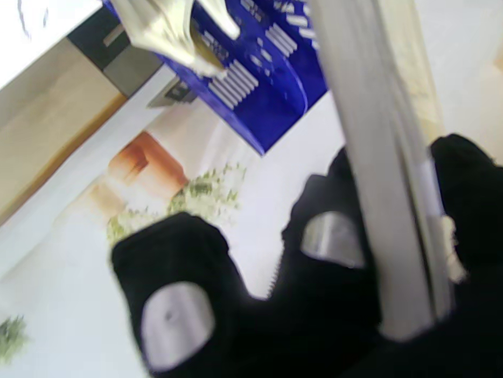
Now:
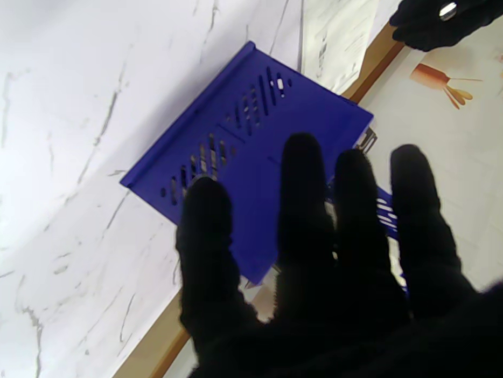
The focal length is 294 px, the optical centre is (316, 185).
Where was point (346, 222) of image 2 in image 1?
moved
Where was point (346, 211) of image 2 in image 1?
moved
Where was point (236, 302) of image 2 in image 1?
on the gripper
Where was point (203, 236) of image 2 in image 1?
moved
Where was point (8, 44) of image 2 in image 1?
out of view
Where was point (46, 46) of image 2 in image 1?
out of view
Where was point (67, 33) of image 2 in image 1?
out of view
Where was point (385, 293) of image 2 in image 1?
on the gripper
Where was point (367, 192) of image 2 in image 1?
moved
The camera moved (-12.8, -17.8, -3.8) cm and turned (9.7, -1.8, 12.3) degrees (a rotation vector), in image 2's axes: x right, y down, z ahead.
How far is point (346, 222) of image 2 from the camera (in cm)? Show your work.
Match in image 1: it moved, so can't triangulate
Estimated depth ≈ 11.0 cm
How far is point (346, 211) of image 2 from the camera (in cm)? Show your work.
Match in image 1: it moved, so can't triangulate
Estimated depth ≈ 11.3 cm
